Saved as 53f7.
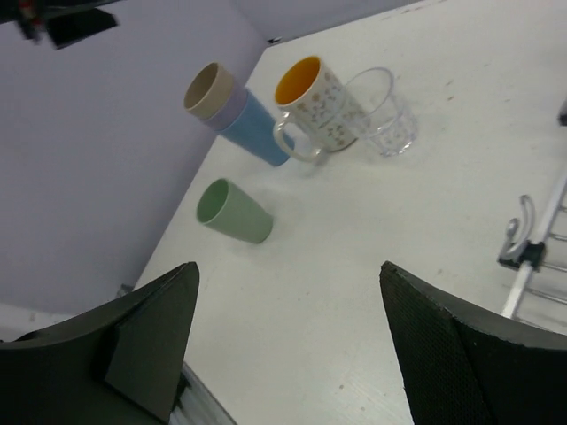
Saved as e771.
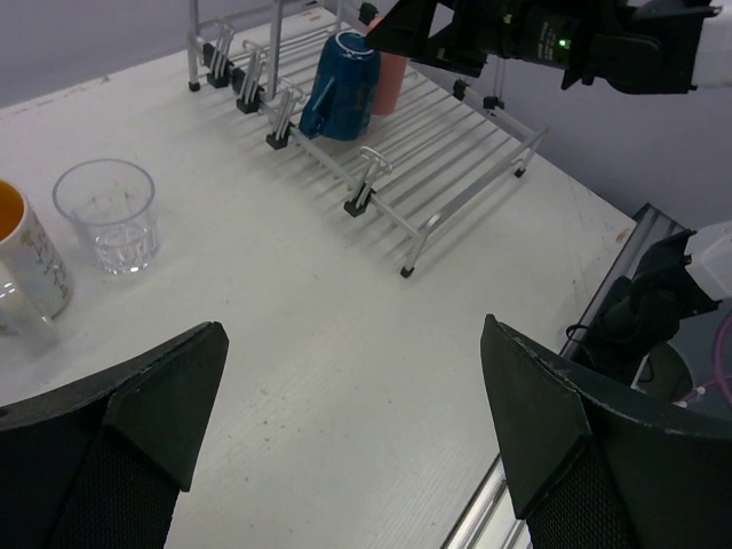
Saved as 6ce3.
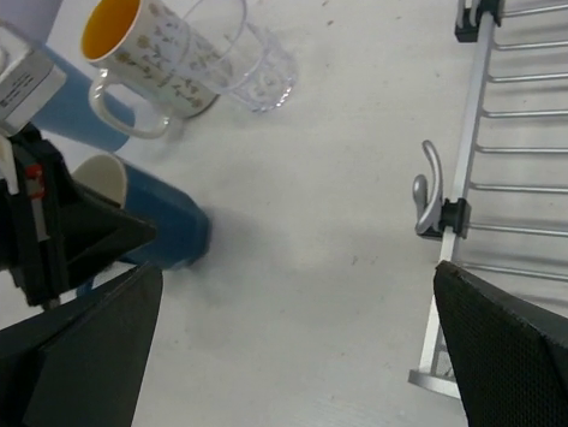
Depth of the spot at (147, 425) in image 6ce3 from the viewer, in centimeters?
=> Roughly 41.4 cm.
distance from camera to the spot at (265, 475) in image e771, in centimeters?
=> Roughly 38.6 cm.
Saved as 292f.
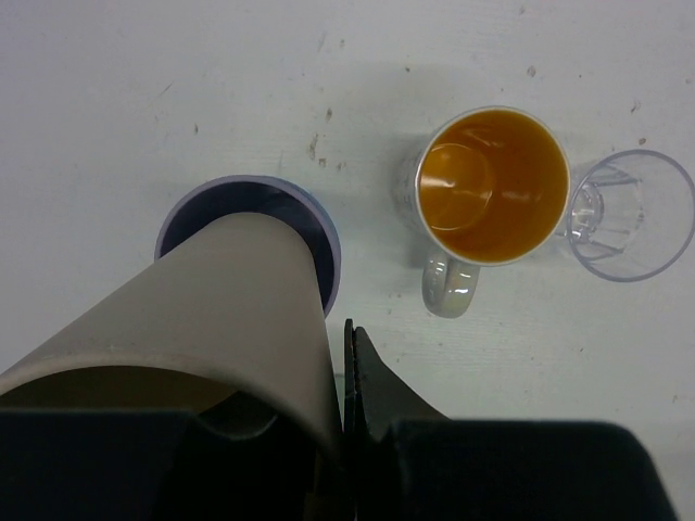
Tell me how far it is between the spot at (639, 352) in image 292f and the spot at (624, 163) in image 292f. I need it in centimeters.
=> Roughly 16.9 cm.
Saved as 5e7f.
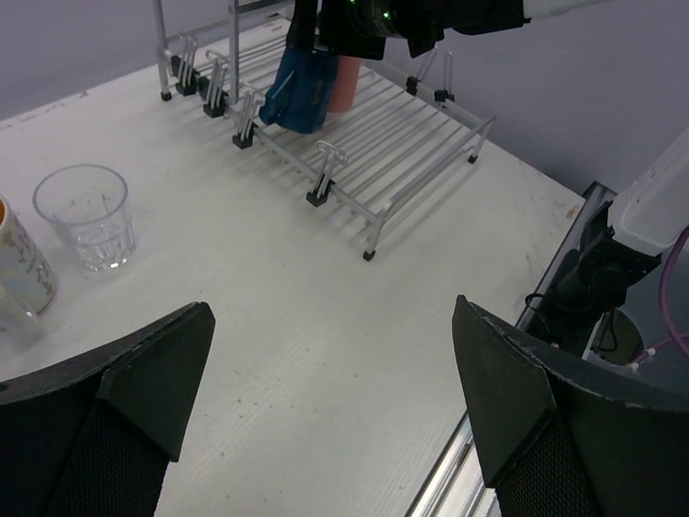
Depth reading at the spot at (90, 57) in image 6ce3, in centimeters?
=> Roughly 43.4 cm.
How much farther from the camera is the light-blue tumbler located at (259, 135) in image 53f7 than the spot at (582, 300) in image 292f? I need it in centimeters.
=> 19.5 cm.
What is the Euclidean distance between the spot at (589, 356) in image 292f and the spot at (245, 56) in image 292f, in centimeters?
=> Roughly 38.6 cm.
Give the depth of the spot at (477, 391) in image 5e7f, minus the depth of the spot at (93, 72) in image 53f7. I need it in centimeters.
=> -58.0 cm.
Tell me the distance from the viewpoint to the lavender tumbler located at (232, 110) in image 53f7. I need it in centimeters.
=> Roughly 51.5 cm.
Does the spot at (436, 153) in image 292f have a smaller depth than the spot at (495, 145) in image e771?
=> Yes.
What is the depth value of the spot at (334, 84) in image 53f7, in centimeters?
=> Roughly 46.1 cm.
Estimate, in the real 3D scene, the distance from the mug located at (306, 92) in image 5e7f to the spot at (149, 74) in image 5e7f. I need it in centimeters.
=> Roughly 32.4 cm.
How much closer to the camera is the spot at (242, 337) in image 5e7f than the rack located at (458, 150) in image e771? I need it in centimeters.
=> 24.9 cm.
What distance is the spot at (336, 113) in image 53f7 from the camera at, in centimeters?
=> Roughly 47.9 cm.
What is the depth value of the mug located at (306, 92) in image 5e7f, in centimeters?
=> Roughly 52.5 cm.
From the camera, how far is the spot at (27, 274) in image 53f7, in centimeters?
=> Roughly 69.3 cm.
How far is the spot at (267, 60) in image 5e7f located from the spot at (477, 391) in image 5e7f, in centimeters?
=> Roughly 78.3 cm.
